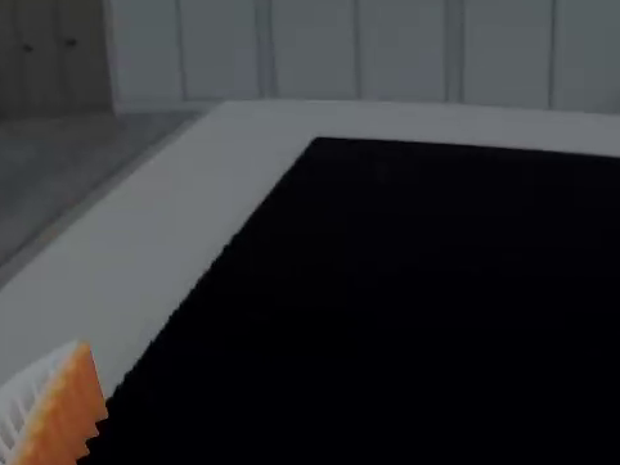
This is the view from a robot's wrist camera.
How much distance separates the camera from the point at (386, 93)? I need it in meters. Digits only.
3.56

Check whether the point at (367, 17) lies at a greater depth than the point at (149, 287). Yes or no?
yes

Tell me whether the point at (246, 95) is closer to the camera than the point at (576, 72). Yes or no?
no

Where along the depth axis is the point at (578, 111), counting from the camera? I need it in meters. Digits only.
3.32

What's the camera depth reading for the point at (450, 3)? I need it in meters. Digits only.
3.25

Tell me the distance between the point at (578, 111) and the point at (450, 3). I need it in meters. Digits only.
0.84

